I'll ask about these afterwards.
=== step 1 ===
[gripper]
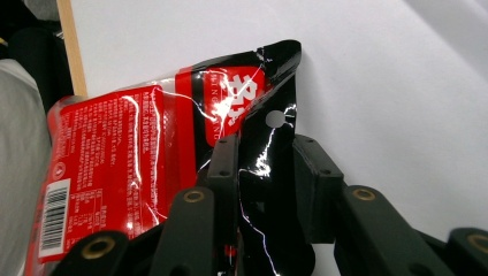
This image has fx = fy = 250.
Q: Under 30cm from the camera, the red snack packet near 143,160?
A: yes
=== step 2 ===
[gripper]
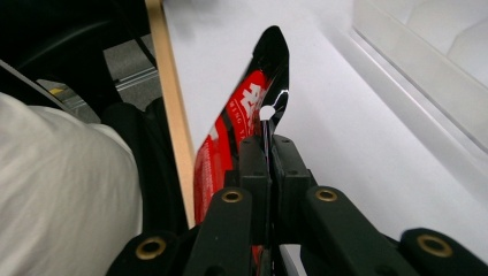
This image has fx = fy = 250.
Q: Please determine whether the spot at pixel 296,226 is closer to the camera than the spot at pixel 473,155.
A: yes
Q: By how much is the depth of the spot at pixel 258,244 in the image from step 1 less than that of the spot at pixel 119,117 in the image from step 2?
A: 30.9cm
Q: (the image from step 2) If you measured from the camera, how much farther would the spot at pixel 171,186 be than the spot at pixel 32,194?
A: ~12.4cm
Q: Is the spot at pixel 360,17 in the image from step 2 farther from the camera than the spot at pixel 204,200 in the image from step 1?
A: yes
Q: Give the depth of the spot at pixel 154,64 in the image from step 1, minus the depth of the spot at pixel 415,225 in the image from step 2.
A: -2.4cm
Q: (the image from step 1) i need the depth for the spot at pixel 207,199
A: ~6.6cm
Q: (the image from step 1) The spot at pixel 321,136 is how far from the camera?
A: ~12.2cm
